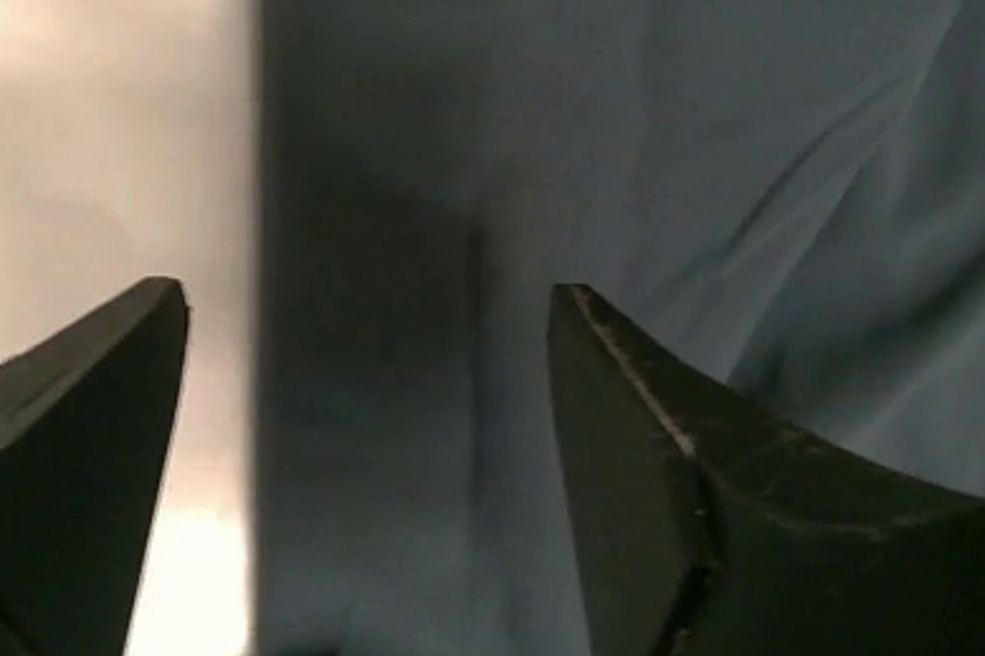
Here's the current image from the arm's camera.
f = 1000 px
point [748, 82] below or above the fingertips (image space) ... above
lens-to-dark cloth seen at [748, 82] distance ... 186 mm
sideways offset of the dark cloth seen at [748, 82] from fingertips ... 70 mm right
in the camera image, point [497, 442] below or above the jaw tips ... below
